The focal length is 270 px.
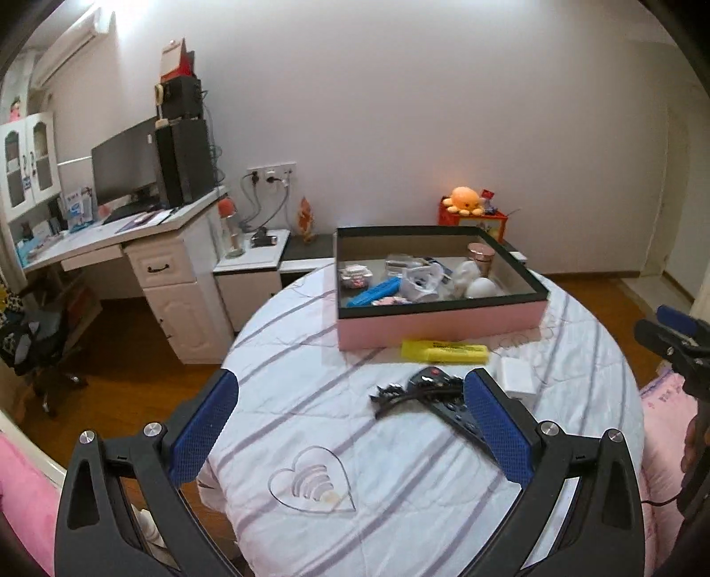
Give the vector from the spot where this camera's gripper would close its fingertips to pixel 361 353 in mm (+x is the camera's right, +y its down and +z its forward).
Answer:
(16, 36, 176)

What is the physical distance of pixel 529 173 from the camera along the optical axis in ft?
4.128

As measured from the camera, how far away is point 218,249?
3.742ft

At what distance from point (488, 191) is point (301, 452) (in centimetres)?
154.2

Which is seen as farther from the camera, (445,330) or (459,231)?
(459,231)

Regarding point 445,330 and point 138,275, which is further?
point 138,275

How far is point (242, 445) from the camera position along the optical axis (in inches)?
8.12

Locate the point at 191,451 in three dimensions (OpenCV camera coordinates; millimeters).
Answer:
(-48, 49, 64)

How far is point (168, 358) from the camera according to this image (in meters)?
1.219

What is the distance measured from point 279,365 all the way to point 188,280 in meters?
0.841

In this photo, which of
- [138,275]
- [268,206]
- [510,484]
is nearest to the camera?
[510,484]

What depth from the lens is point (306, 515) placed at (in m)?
0.156

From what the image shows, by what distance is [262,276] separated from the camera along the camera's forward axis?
111.1 centimetres

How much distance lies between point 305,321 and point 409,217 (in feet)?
3.965

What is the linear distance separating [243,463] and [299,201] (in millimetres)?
1303

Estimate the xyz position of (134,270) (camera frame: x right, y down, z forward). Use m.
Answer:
(-0.868, -0.086, 0.862)

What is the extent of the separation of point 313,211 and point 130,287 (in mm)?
1481

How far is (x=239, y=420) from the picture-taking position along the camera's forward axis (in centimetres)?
22.9

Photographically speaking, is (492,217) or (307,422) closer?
(307,422)

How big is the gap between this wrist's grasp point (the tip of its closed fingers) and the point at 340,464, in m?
0.126

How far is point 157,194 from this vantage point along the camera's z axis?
44.00 inches

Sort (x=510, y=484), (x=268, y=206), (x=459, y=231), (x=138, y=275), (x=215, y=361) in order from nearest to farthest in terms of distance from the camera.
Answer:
(x=510, y=484) < (x=459, y=231) < (x=138, y=275) < (x=215, y=361) < (x=268, y=206)

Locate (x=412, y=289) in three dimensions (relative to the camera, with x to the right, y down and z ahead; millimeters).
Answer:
(83, -3, 343)

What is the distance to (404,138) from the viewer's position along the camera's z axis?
1174mm

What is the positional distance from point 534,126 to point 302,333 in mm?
1697

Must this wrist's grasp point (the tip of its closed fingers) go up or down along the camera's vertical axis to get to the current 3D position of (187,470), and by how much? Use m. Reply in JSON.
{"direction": "down", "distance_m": 0.020}

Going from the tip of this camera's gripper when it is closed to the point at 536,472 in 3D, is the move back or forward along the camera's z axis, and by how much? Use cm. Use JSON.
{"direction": "back", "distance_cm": 8.6}
